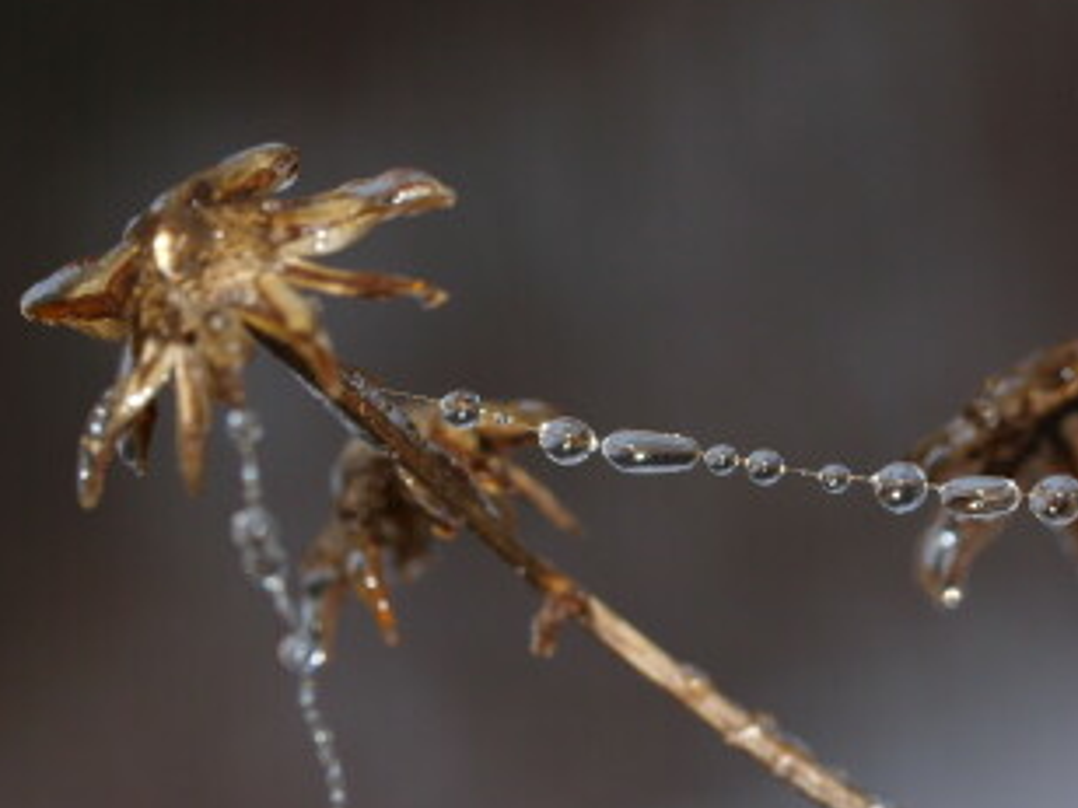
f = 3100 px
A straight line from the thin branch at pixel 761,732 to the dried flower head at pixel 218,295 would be one inch long.
